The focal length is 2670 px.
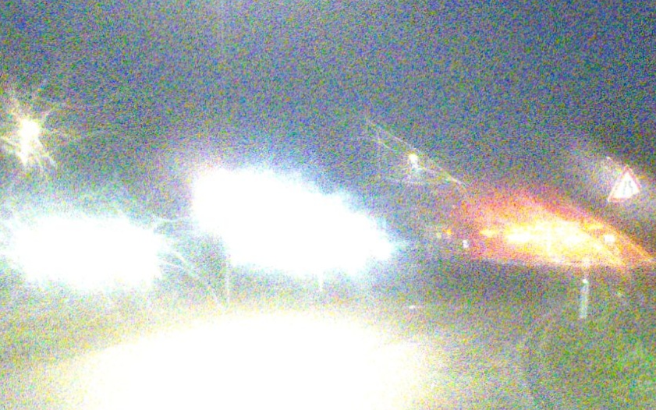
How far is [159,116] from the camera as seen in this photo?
175 ft

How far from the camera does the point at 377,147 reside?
2106 inches

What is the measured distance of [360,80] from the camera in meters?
53.4

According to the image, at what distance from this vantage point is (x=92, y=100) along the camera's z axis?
5318 centimetres

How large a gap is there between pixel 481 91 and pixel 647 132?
3.38 metres

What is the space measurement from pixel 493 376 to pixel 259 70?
25.2 ft

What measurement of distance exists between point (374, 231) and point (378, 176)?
1.11 meters

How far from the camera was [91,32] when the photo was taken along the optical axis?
53.1m

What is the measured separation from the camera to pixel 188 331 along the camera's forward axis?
53.4m

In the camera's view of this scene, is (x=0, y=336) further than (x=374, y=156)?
No

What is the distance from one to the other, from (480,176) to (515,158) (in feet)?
2.58

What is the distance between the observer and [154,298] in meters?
53.4

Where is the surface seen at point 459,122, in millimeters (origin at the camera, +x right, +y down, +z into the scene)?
(2626, -1632, 53404)

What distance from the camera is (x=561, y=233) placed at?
5313 cm

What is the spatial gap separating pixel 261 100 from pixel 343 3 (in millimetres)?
2508

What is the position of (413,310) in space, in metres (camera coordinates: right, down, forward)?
(1.71, 2.11, 53.43)

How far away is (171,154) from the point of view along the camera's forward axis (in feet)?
175

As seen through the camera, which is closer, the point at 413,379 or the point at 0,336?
the point at 0,336

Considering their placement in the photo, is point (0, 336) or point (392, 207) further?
point (392, 207)

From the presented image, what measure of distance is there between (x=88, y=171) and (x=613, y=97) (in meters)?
10.5

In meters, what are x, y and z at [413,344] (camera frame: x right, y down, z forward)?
(1.71, 2.78, 53.42)
